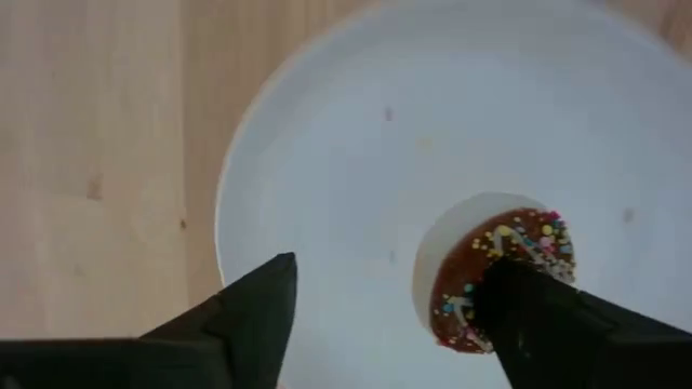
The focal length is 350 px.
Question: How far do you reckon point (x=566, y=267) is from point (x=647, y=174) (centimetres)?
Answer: 7.3 centimetres

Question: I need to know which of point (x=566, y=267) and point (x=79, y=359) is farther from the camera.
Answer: point (x=566, y=267)

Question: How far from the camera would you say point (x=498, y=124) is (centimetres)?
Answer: 13.9 centimetres

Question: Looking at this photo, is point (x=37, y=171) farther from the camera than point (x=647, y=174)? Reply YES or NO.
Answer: YES

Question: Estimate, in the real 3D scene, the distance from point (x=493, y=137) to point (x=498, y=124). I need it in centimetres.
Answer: 0.5 centimetres

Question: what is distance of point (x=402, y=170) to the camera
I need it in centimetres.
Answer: 15.1 centimetres

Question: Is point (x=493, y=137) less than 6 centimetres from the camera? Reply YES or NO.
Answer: NO

